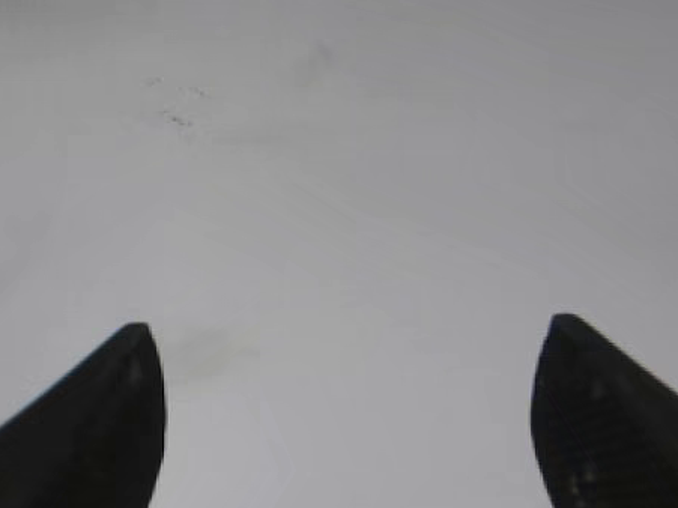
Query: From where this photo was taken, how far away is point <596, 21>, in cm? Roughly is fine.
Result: 50
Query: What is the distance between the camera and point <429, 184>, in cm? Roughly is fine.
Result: 42
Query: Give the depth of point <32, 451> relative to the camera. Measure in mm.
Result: 83
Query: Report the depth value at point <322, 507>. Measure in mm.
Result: 313
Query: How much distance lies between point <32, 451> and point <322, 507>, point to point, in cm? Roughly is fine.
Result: 25
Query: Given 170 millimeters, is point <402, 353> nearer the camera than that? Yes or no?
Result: No
